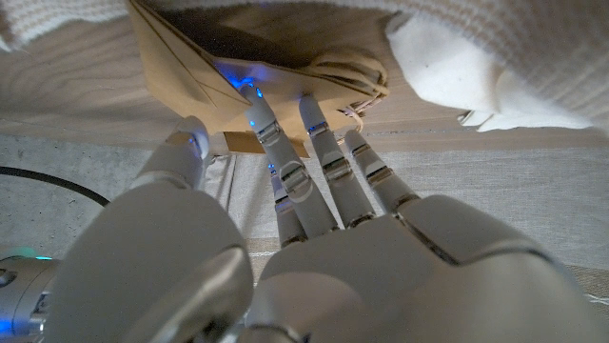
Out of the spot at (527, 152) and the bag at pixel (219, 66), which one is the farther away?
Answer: the spot at (527, 152)
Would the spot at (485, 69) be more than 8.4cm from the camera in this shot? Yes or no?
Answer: yes
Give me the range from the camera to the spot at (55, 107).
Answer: 23.5cm
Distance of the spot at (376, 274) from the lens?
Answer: 6.0cm
